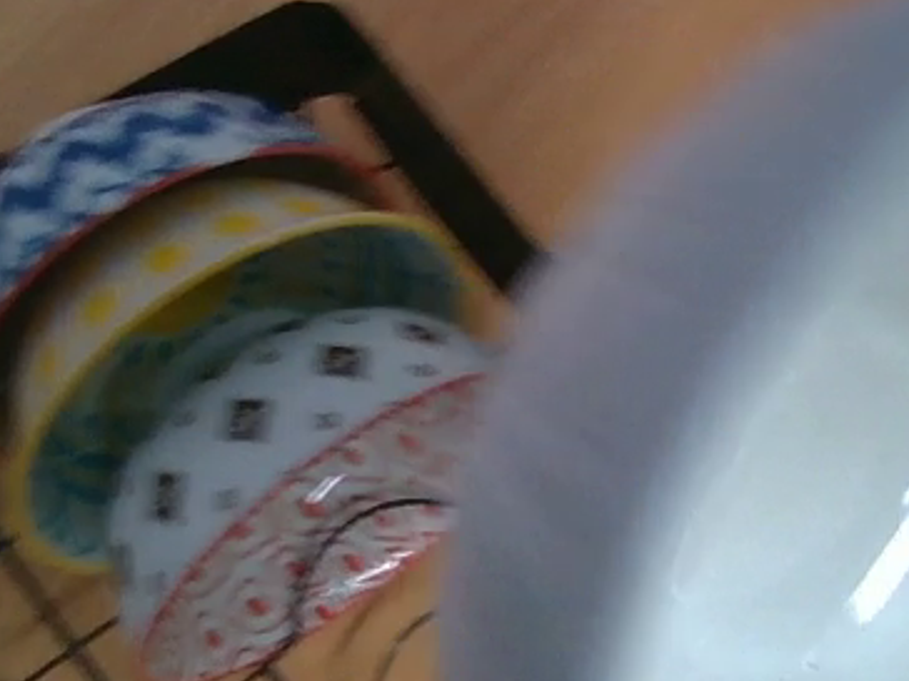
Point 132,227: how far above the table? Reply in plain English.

Point 132,227 is 11.4 cm above the table.

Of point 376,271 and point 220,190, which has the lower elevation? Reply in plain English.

The one that's lower is point 376,271.

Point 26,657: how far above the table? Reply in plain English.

Relative to the table, the height of point 26,657 is 0.0 cm.

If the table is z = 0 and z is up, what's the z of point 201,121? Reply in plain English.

Relative to the table, the height of point 201,121 is 11.1 cm.

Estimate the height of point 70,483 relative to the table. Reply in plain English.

Point 70,483 is 8.1 cm above the table.

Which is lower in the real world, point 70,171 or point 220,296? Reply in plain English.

Of point 70,171 and point 220,296, point 220,296 is lower.

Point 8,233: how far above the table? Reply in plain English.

Point 8,233 is 11.2 cm above the table.

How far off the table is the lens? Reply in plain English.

The lens's height over the table is 31.4 cm.

